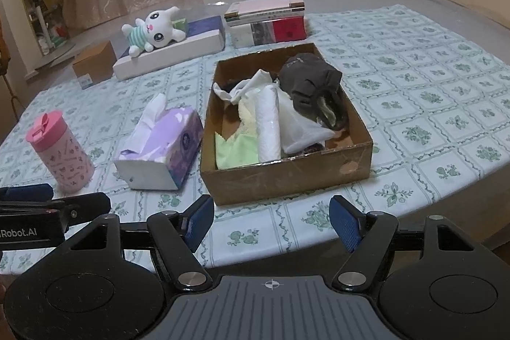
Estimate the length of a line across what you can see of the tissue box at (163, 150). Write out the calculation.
Physical size ~ 8.1 cm
Endpoints: (149, 135), (186, 175)
Apparent size = sqrt((186 - 149)**2 + (175 - 135)**2) = 54 px
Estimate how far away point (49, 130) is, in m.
0.347
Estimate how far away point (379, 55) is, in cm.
63.5
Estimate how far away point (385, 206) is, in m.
0.314
